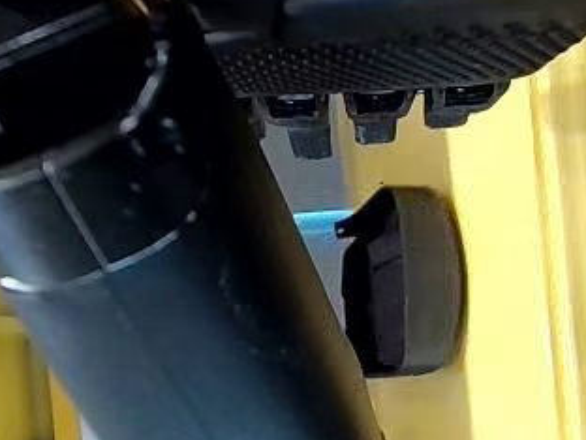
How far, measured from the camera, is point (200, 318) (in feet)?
0.203

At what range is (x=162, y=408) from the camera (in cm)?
6.5

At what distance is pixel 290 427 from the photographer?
69mm

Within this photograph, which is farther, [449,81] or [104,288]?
[449,81]

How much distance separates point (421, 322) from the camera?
1.146 ft

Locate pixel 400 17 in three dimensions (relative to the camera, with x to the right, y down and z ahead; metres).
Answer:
(0.013, -0.023, 0.069)

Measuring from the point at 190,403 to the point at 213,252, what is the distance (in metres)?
0.018

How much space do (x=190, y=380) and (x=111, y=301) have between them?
0.041 feet

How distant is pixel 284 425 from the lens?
0.224ft

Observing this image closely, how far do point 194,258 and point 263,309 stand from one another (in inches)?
0.42

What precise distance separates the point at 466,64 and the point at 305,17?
3.7 centimetres

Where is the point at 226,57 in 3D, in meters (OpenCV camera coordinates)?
(-0.008, -0.021, 0.077)

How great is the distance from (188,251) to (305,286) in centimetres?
1.8

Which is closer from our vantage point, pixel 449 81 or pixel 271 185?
pixel 271 185

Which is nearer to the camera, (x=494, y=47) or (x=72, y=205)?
(x=72, y=205)

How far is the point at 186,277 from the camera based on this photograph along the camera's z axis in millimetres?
61

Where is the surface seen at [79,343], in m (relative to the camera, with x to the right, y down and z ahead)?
(-0.024, 0.014, 0.064)

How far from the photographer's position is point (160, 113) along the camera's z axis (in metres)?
0.059

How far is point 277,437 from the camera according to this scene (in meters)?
0.068

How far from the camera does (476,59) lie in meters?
0.089
